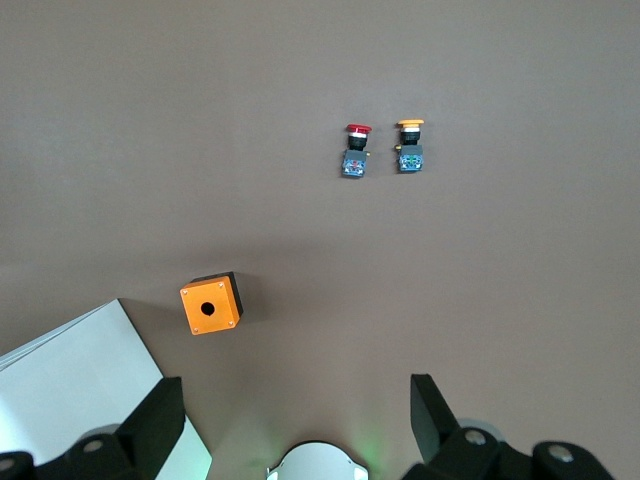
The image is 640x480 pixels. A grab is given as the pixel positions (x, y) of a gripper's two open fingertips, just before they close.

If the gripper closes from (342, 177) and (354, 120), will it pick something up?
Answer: Yes

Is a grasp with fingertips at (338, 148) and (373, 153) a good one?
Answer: Yes

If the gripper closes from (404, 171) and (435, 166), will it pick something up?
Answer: No

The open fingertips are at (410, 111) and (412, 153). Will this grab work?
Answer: No

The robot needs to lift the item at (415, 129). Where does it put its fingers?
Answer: [[389, 147], [424, 146]]

